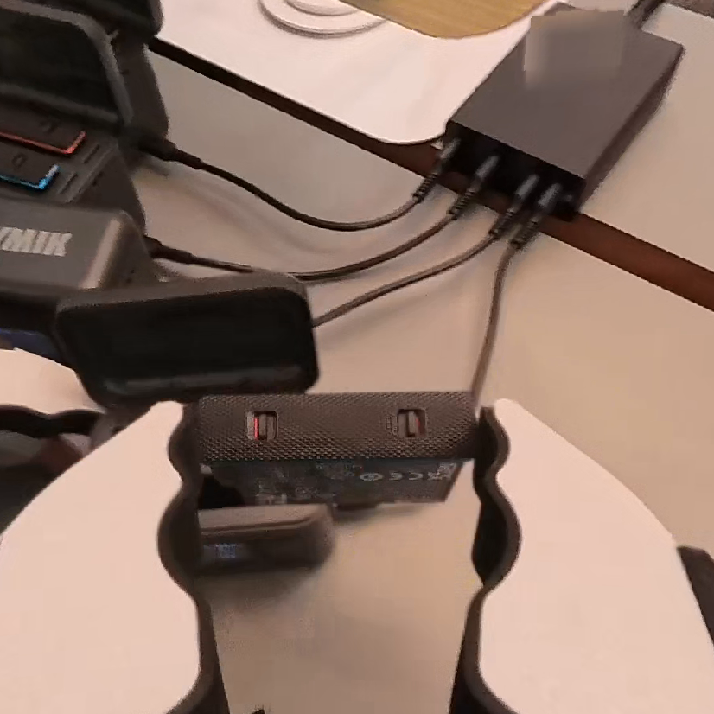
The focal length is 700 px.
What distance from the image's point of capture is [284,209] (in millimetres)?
319

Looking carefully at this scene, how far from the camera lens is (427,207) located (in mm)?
338

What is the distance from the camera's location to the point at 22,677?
68 millimetres

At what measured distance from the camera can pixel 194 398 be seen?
9.19 inches

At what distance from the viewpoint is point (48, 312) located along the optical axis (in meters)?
0.248

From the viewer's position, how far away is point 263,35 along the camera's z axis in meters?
0.405

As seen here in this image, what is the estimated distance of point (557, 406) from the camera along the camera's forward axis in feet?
0.911

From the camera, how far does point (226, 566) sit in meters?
0.236

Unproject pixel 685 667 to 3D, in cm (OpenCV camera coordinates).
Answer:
(3.5, 3.3, 7.1)

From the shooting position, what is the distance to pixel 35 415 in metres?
0.223

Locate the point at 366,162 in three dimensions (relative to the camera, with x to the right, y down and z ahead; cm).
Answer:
(0.4, -9.1, 35.5)
